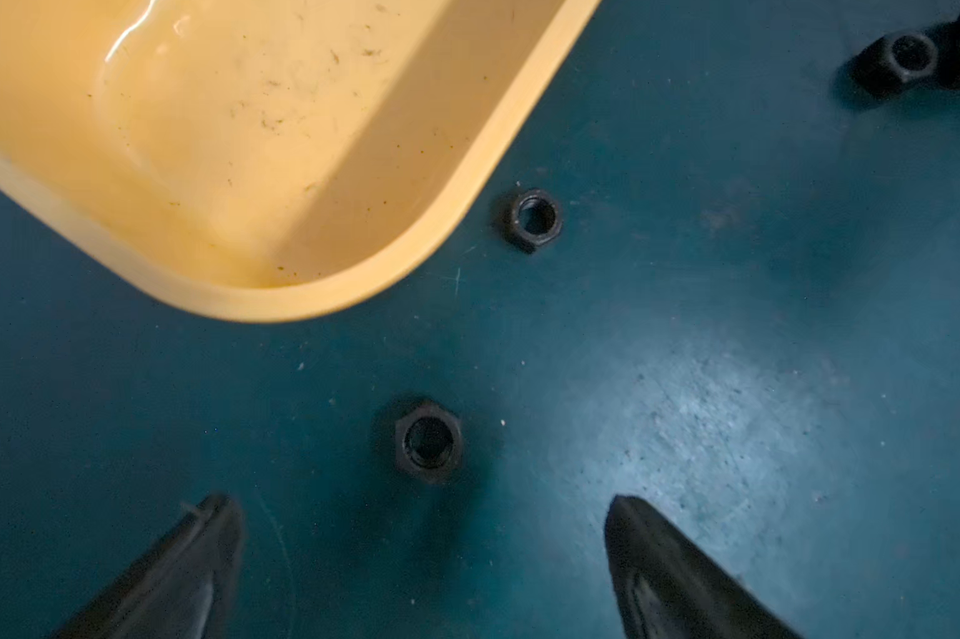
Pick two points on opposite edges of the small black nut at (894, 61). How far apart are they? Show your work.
Actual span ≈ 1.8 cm
Edges: (882, 37), (907, 88)
Span in the image = sqrt((907 - 882)^2 + (88 - 37)^2) = 57 px
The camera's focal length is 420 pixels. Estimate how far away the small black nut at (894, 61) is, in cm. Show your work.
Distance from the camera = focal length * actual span / span in the image = 420 * 1.8 / 57 = 13.3 cm
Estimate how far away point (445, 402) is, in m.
0.138
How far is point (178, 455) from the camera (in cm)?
13.7
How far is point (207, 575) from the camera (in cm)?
8.1
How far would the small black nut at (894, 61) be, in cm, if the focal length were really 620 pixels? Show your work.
Distance from the camera = focal length * actual span / span in the image = 620 * 1.8 / 57 = 19.6 cm
